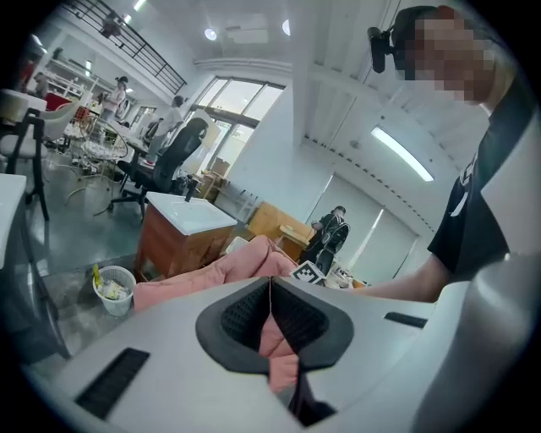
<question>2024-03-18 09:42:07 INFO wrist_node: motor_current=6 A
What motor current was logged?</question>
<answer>6 A</answer>
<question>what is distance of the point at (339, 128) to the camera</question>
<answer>2.07 m</answer>
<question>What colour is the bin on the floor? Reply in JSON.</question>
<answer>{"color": "white"}</answer>
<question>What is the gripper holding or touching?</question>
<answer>A pink cloth</answer>
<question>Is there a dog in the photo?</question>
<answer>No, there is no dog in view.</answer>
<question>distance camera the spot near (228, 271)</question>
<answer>0.65 m</answer>
